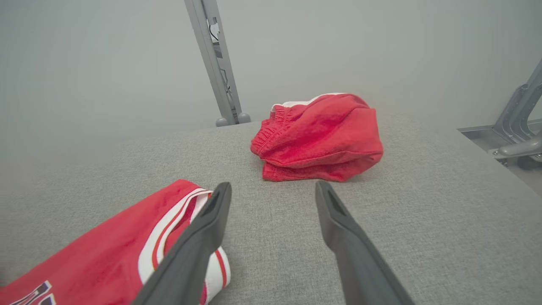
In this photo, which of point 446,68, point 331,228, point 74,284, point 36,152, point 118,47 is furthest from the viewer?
point 36,152

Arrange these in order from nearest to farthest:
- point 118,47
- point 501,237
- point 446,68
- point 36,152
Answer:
point 501,237 < point 118,47 < point 446,68 < point 36,152

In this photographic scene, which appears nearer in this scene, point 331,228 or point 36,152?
point 331,228

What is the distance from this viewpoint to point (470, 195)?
20.9 centimetres

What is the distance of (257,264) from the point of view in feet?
0.577

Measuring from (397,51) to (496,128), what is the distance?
545 mm

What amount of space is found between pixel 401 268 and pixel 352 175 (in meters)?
0.093

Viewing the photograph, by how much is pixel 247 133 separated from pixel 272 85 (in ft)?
1.061

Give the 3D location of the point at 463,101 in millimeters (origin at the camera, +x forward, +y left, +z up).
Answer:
(680, -652, 171)

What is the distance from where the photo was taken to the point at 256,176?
0.842 feet

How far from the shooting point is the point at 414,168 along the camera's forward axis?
0.804 feet

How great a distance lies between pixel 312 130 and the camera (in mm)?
234

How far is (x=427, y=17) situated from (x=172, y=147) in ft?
2.219

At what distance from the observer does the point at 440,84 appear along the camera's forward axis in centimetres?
63.6

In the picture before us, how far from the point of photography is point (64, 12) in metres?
0.449

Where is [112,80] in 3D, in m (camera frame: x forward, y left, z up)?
(0.560, 0.433, 0.197)

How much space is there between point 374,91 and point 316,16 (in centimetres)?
29.1

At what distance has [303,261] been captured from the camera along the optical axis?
17.5 centimetres

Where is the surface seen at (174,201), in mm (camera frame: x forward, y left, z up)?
(210, 96, -49)

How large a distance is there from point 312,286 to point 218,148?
0.223m

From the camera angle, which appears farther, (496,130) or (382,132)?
(496,130)

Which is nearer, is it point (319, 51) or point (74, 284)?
point (74, 284)

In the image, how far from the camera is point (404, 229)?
187 mm
